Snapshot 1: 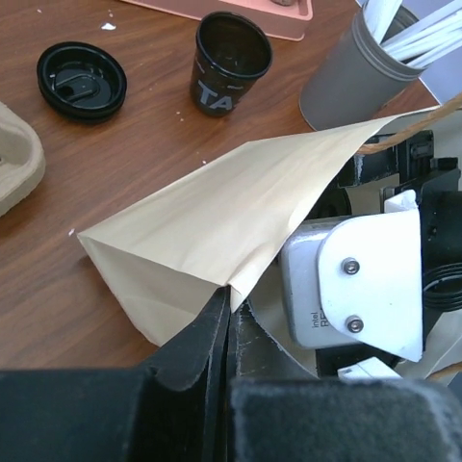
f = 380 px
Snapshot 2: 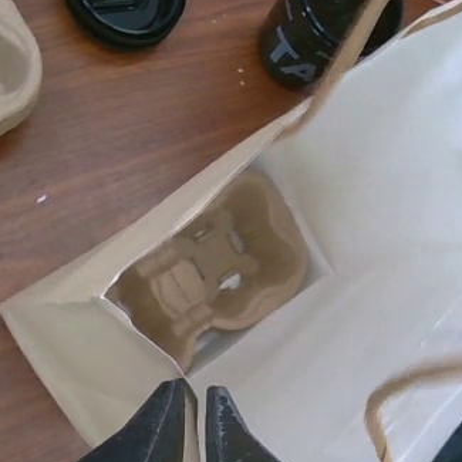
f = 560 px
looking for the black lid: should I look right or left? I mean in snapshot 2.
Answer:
Left
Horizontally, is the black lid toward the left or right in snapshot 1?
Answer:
Left
